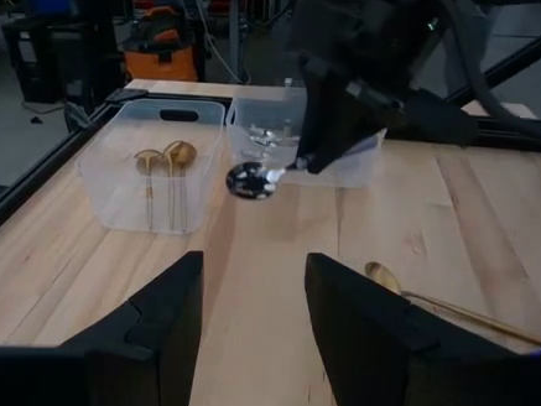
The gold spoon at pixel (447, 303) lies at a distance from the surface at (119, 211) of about 35 centimetres.
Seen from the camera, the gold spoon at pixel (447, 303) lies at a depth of 39 centimetres.
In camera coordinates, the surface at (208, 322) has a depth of 35 centimetres.
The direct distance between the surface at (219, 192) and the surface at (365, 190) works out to 19 centimetres.
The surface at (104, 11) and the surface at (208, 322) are 308 centimetres apart.
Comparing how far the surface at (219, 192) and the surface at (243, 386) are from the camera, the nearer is the surface at (243, 386).
